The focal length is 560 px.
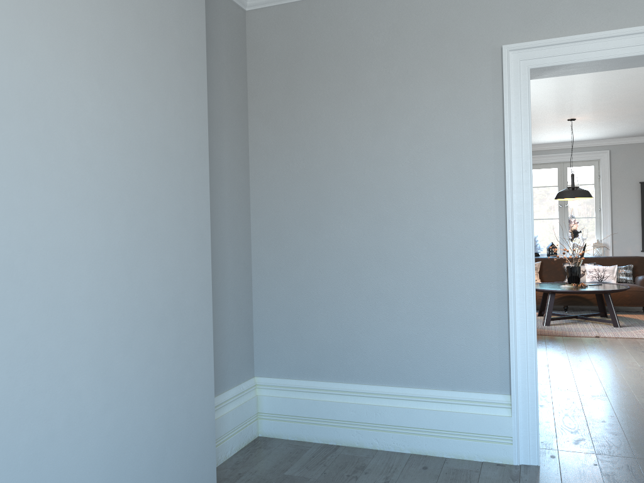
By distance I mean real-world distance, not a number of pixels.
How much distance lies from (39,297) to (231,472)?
5.48ft

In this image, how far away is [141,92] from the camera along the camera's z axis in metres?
2.12

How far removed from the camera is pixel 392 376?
126 inches

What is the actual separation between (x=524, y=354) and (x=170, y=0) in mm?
2398

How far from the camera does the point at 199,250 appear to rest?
246 cm

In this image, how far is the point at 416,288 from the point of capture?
3136 mm

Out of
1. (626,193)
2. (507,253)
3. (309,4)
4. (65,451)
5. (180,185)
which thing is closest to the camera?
(65,451)

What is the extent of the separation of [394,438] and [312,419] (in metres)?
0.50

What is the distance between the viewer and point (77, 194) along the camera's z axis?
1.81 meters

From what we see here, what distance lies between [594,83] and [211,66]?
4374 mm

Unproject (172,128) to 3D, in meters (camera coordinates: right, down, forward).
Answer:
(-0.62, -0.45, 2.29)

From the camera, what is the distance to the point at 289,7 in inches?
134

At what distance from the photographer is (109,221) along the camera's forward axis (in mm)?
1941

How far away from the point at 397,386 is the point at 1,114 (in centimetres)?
241

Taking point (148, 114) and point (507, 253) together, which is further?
point (507, 253)

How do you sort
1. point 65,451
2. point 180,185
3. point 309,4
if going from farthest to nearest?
1. point 309,4
2. point 180,185
3. point 65,451

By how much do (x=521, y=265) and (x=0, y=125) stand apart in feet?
7.93

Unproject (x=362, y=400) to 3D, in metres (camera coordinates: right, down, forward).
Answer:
(0.23, 0.94, 3.22)

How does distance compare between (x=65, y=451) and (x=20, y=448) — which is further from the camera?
(x=65, y=451)

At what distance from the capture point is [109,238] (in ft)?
6.36

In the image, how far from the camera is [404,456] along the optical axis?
3070 millimetres

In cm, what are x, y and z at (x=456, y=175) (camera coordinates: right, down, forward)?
(74, -34, 305)

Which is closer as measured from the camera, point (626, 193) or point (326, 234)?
point (326, 234)
